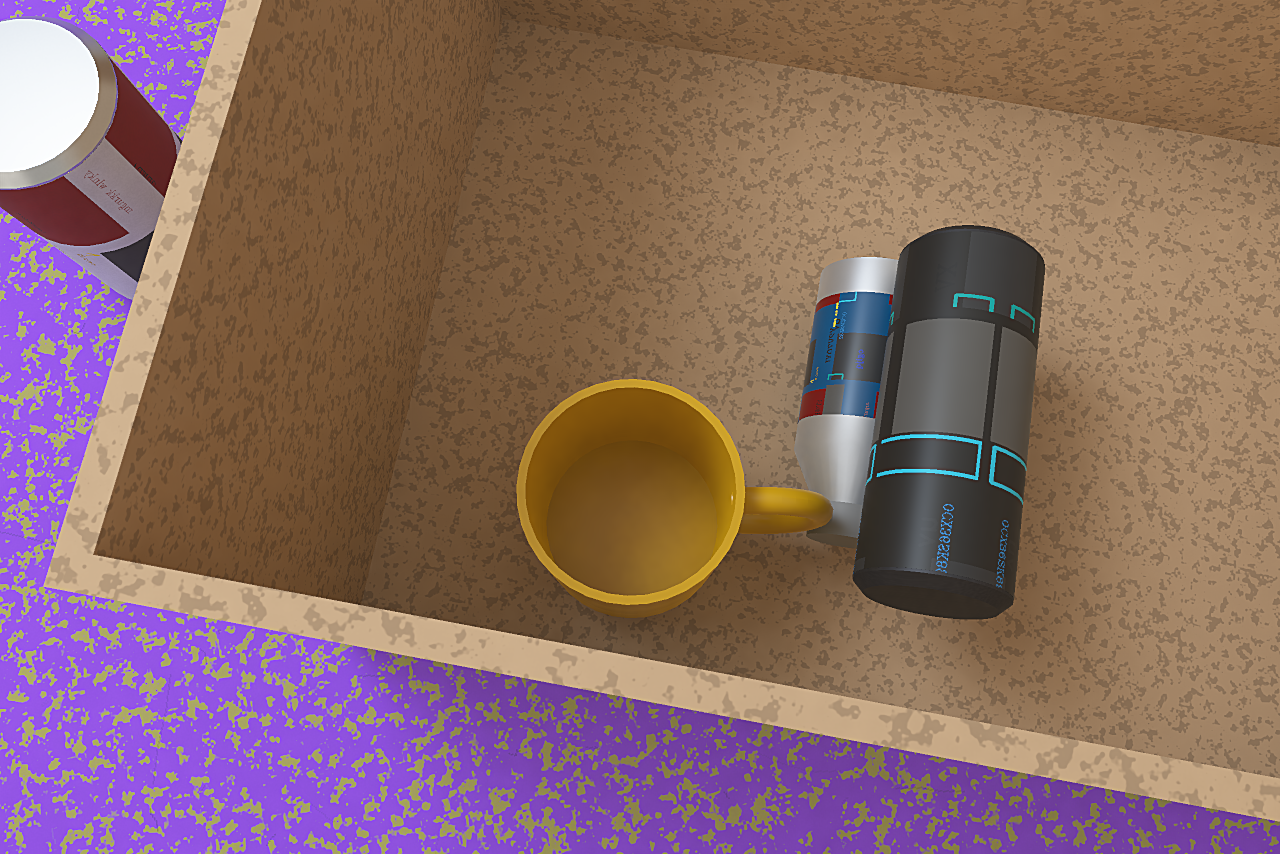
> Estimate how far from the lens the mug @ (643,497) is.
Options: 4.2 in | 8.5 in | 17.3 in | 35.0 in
17.3 in
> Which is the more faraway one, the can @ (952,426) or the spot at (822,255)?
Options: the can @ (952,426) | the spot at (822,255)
the spot at (822,255)
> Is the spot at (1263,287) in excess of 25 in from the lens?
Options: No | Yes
No
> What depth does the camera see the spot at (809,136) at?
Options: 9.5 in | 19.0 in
19.0 in
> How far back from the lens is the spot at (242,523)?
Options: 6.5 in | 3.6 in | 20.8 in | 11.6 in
11.6 in
